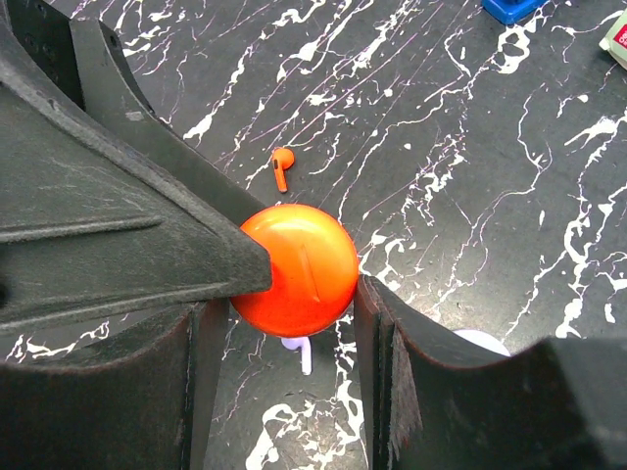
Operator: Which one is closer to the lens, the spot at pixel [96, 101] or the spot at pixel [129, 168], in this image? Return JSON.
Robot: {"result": "spot at pixel [129, 168]"}
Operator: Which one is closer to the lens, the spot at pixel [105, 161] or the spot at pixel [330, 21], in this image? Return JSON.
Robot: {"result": "spot at pixel [105, 161]"}
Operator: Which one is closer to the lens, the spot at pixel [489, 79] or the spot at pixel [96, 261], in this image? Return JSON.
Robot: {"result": "spot at pixel [96, 261]"}
